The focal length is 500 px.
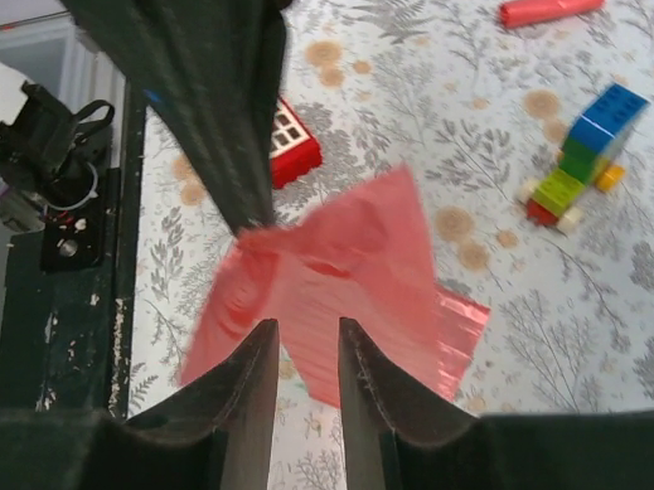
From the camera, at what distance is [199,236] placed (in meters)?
0.531

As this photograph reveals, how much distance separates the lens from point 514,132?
549 mm

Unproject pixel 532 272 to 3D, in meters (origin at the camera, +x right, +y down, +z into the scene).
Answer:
(0.197, 0.027, 0.479)

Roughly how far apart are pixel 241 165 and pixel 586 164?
15.08 inches

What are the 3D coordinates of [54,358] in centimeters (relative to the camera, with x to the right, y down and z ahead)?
(-27.8, 11.6, 49.0)

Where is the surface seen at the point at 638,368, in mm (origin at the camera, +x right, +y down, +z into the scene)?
(272, 108, 433)

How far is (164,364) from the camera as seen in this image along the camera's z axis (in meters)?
0.473

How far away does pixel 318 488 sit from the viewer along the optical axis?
0.414m

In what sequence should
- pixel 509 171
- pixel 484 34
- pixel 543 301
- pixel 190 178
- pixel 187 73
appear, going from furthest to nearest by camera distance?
pixel 484 34 → pixel 190 178 → pixel 509 171 → pixel 543 301 → pixel 187 73

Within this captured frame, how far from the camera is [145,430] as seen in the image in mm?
68

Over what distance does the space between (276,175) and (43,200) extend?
10.65 inches

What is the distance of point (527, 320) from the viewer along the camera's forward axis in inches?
18.09

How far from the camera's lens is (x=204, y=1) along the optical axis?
0.119 metres

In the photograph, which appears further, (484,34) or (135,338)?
(484,34)

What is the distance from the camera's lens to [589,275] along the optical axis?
0.472m

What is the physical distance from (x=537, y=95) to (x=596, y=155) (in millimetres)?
188

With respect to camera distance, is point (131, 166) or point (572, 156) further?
point (131, 166)

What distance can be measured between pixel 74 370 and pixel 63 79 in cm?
40.2

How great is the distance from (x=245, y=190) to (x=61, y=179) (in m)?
0.457

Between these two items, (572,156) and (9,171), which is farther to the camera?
(9,171)

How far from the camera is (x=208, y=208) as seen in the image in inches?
21.45

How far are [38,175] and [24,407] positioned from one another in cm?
22.9

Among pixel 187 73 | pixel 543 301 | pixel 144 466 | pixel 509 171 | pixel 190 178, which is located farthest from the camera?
pixel 190 178
